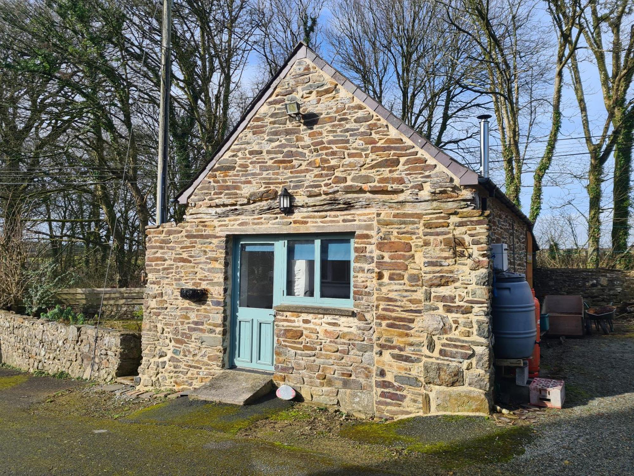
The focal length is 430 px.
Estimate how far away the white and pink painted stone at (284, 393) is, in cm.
670.7
